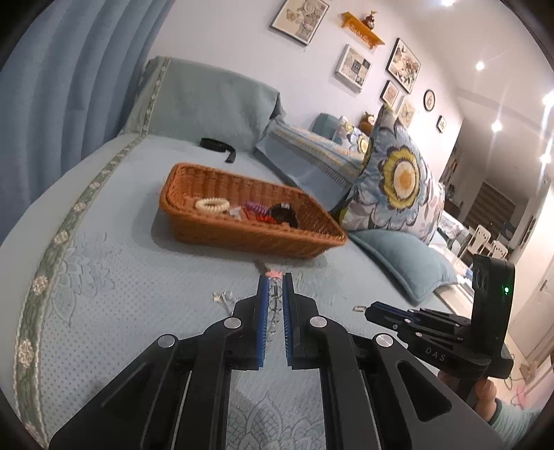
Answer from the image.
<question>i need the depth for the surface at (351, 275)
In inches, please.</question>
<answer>14.9in</answer>
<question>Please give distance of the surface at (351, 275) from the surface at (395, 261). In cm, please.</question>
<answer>17.9cm</answer>
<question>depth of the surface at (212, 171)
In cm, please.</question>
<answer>38.6cm</answer>
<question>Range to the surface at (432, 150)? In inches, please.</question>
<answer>87.4in</answer>
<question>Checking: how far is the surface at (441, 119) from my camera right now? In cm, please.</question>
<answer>198.5cm</answer>
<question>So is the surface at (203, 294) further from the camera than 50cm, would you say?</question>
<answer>No</answer>
